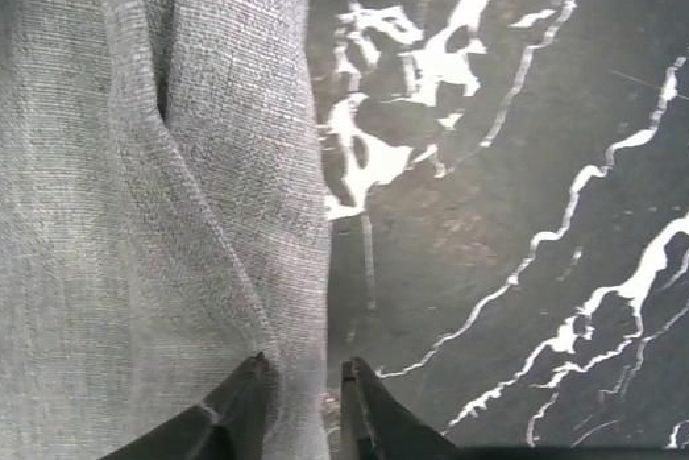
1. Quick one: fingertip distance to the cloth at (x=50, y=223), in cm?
The cloth is 8.2 cm away.
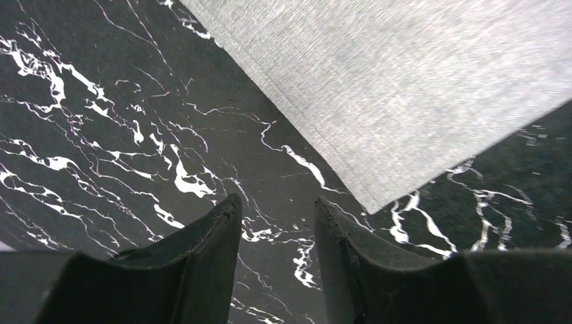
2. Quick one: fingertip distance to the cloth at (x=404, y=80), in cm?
The cloth at (x=404, y=80) is 12.4 cm away.
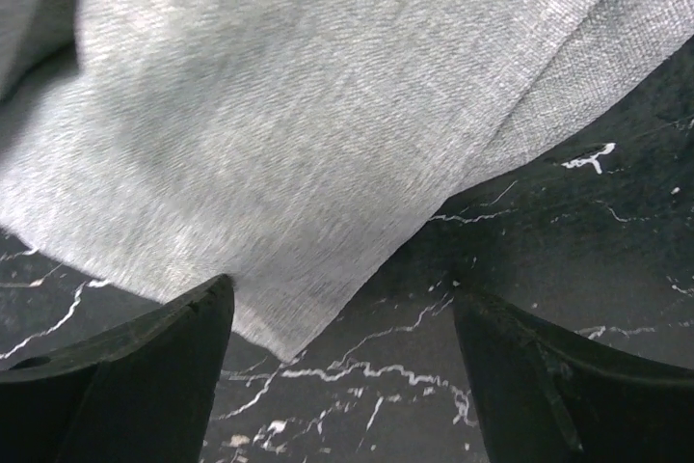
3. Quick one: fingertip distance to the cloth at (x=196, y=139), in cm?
The cloth is 6.9 cm away.
